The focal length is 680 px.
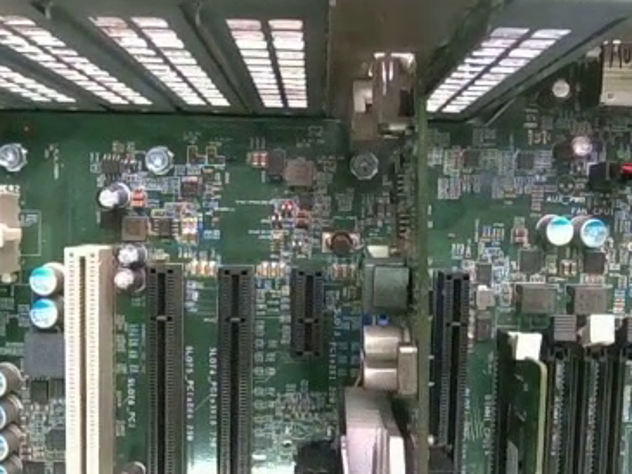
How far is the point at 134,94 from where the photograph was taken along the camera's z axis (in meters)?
0.168

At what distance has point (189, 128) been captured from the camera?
0.646ft

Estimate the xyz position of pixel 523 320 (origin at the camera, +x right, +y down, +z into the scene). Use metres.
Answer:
(0.061, 0.025, 0.198)

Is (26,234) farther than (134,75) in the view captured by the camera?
Yes

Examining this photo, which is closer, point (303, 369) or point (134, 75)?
point (134, 75)

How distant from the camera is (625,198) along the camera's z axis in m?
0.197

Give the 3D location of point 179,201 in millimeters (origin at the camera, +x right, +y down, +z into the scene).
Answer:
(-39, -10, 197)

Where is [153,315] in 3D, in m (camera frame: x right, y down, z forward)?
(-0.046, 0.022, 0.193)

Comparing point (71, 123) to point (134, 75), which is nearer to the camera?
point (134, 75)

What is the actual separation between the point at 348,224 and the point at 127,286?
64 millimetres

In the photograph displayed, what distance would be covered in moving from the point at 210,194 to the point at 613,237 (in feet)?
0.388

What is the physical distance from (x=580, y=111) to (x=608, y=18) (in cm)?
10.4

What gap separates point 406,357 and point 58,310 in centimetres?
10.6

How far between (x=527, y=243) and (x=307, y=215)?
65mm

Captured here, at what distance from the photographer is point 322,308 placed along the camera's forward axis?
0.644 feet

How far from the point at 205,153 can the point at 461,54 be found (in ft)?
0.326

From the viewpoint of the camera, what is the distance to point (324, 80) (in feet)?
0.486

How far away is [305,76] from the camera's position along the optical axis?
145 mm

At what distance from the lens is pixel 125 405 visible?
0.648 ft

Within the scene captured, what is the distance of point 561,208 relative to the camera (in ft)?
0.647

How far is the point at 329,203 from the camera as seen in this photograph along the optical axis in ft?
0.648
